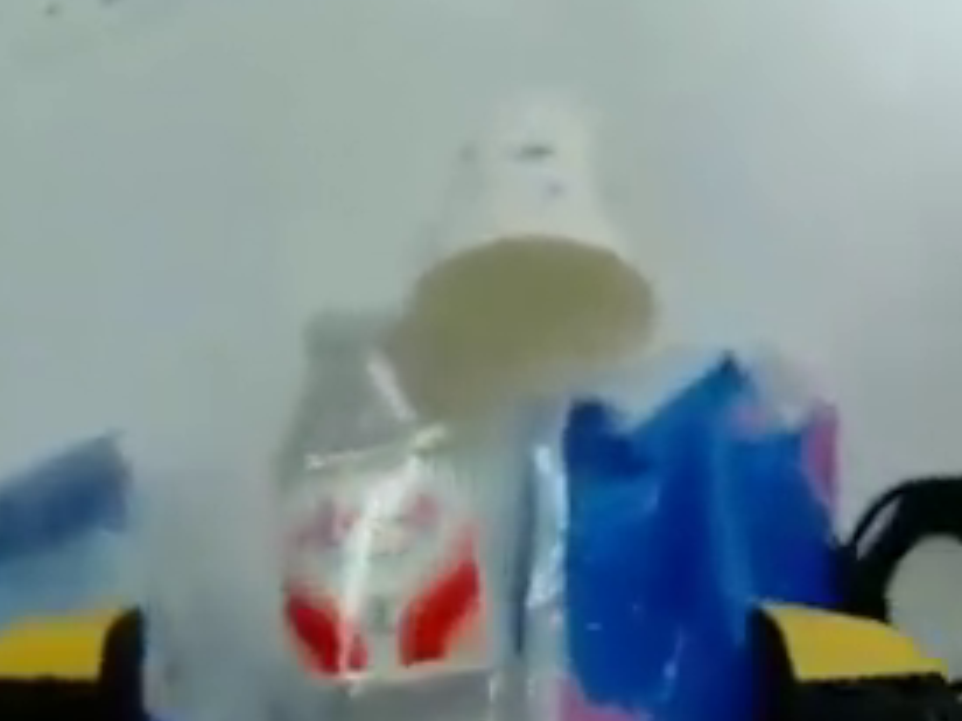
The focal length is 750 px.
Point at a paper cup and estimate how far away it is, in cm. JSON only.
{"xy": [529, 295], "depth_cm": 20.5}
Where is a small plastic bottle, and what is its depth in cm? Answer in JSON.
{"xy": [397, 516], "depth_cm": 16.3}
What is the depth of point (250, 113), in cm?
30.7
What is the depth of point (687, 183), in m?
0.303
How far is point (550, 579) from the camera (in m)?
0.203
